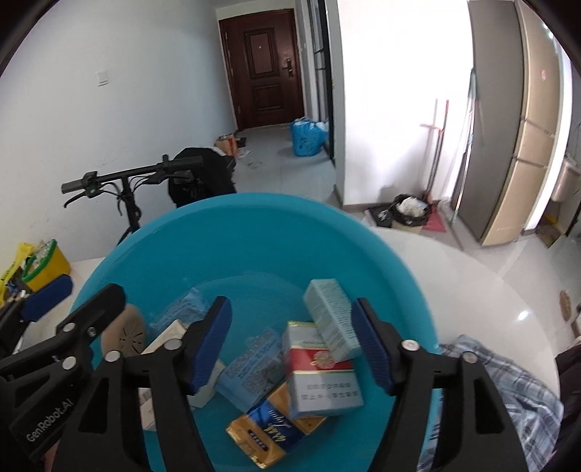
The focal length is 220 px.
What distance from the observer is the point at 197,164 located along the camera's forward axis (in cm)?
59.7

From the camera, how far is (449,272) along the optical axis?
0.871 feet

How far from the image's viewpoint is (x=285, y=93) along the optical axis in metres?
3.167

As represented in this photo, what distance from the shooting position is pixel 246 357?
0.188 meters

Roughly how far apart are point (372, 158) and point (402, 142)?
0.233 metres

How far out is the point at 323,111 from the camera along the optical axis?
7.717 ft

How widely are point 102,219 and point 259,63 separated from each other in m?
3.459

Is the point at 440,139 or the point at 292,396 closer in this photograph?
the point at 292,396

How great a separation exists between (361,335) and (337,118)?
1469 millimetres

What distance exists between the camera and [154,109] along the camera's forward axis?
3.860 feet

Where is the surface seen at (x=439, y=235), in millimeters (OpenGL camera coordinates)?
(1036, 53, -1291)

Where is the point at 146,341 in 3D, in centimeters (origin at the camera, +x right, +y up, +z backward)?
(-16.4, -11.4, -19.9)

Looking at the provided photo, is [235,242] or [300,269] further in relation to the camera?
[235,242]

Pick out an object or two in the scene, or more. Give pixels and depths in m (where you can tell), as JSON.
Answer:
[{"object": "plaid cloth", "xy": [508, 392]}, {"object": "pale teal carton", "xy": [330, 316], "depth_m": 0.178}, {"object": "red-and-white cigarette pack", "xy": [320, 367], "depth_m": 0.159}, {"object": "gold-and-blue pack", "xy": [269, 436]}]

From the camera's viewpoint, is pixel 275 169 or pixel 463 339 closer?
pixel 463 339

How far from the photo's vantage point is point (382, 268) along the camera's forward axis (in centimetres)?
16.5

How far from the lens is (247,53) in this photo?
2612 mm

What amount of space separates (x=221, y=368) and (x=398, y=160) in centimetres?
151.1
